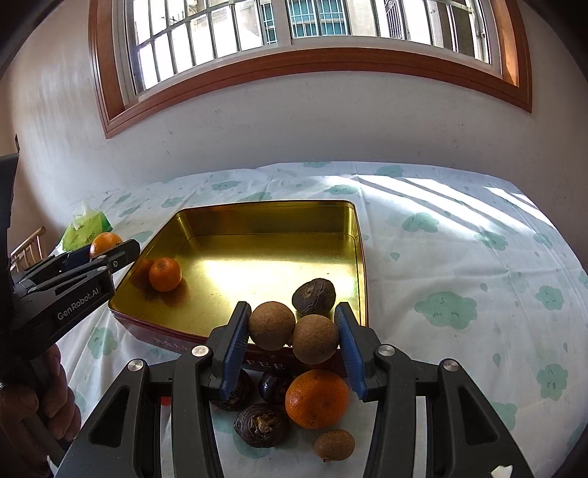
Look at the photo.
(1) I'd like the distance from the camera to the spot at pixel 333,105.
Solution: Estimated at 48.3 centimetres.
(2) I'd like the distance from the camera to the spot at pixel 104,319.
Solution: Estimated at 20.8 centimetres.
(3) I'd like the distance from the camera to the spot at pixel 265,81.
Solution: Estimated at 46.8 centimetres.
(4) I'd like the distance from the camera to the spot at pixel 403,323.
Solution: Estimated at 17.5 centimetres.
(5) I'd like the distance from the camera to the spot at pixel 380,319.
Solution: Estimated at 18.3 centimetres.
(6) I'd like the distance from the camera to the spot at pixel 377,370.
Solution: Estimated at 6.9 centimetres.
